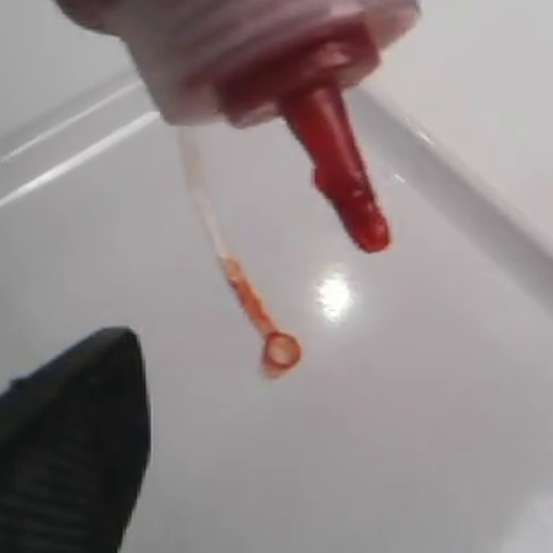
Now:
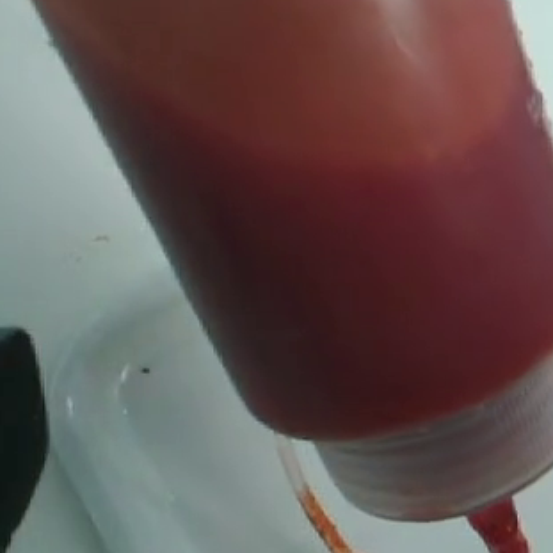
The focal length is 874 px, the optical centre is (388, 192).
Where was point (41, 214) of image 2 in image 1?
out of view
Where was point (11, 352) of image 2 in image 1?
on the gripper
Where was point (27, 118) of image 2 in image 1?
out of view
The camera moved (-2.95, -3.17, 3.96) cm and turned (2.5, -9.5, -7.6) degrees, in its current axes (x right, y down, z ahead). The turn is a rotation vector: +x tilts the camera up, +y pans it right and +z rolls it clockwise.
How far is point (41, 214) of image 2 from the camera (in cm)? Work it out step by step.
Same point in image 1: out of view, so can't triangulate
Estimated depth ≈ 28.9 cm
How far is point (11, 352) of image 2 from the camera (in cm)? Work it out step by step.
Same point in image 1: it moves with the camera, so can't triangulate
Estimated depth ≈ 11.2 cm
